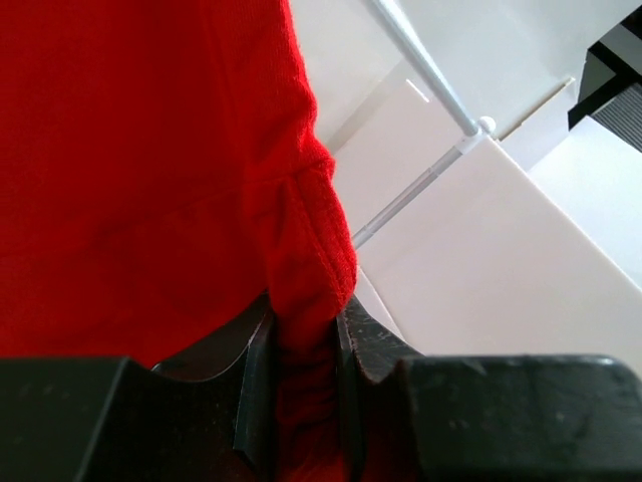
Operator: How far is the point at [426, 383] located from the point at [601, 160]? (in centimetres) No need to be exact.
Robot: 206 centimetres
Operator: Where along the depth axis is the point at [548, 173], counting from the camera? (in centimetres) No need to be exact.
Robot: 176 centimetres
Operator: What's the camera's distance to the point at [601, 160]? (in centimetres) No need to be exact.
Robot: 167 centimetres
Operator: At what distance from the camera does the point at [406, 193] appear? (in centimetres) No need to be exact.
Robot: 68 centimetres
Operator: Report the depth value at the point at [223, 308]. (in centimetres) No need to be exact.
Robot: 16 centimetres
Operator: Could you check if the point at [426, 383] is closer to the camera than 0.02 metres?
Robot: Nope
